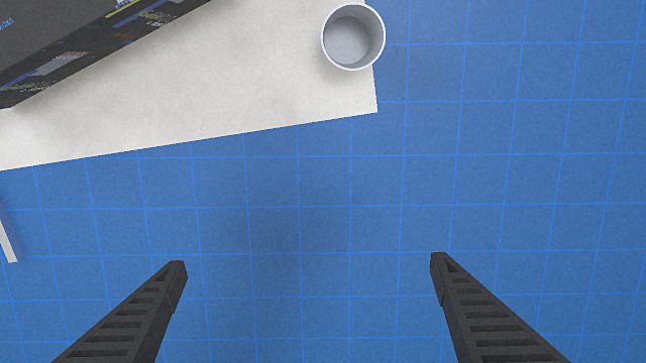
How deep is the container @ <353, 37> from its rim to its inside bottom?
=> approx. 64 mm
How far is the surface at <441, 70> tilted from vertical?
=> approx. 90 deg
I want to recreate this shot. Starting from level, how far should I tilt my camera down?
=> approx. 74 deg
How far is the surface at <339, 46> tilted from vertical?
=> approx. 90 deg
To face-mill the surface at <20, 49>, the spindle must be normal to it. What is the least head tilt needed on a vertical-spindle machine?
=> approx. 0 deg
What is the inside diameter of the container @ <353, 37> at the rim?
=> approx. 39 mm
